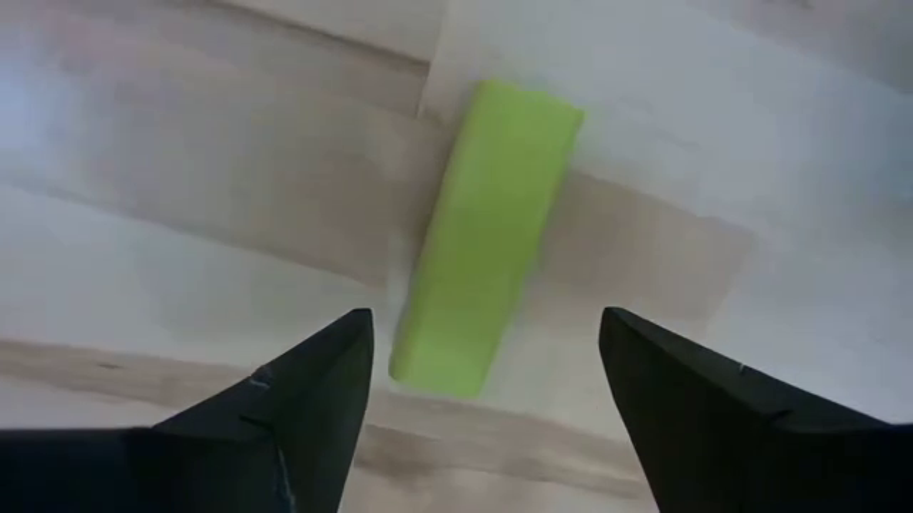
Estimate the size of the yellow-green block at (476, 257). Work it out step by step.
Physical size ≈ 7.6 cm
Opposite edges: (432, 390), (532, 92)
Size in the image = √((532 − 432)² + (390 − 92)²) = 314 px
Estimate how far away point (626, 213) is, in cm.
12.2
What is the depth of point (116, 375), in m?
0.131
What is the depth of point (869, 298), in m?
0.134
